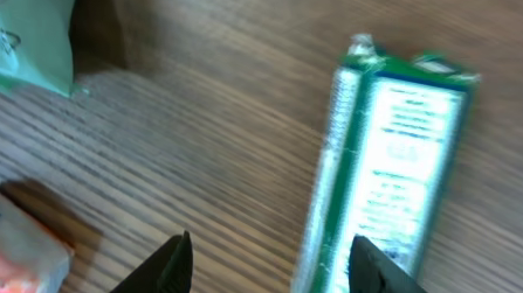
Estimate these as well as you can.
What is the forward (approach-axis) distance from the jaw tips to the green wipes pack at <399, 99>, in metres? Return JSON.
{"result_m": 0.025}
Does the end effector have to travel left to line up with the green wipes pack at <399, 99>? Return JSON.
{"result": false}
